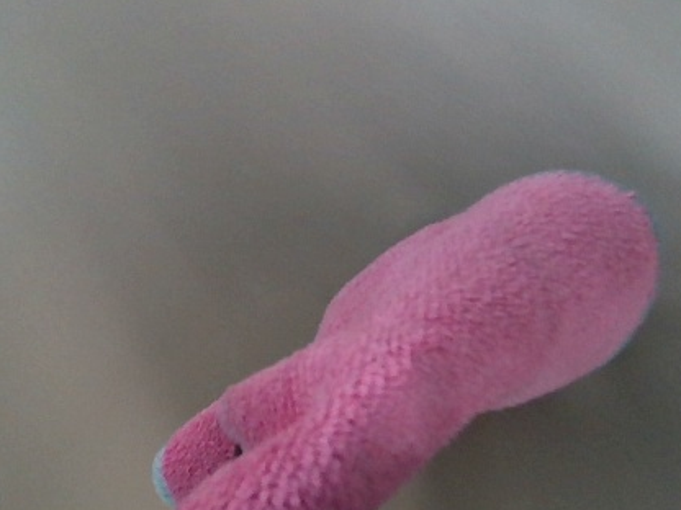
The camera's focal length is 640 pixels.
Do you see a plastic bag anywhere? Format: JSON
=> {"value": false}
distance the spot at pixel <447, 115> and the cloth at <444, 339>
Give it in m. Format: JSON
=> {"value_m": 0.107}
